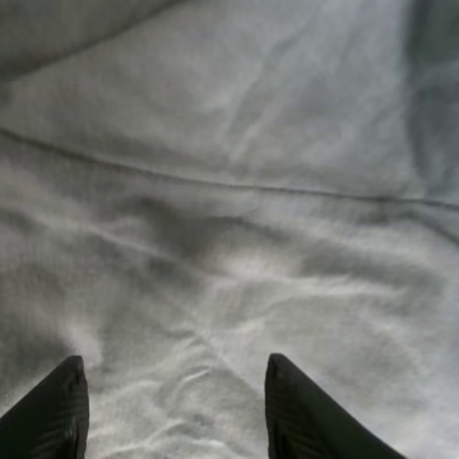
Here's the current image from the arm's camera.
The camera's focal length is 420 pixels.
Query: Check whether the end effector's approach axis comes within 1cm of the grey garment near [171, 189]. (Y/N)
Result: N
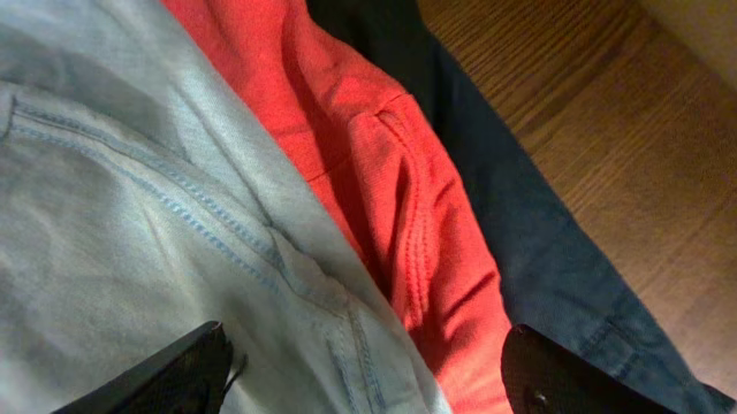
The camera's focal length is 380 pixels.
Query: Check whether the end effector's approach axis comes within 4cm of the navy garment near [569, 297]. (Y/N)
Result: N
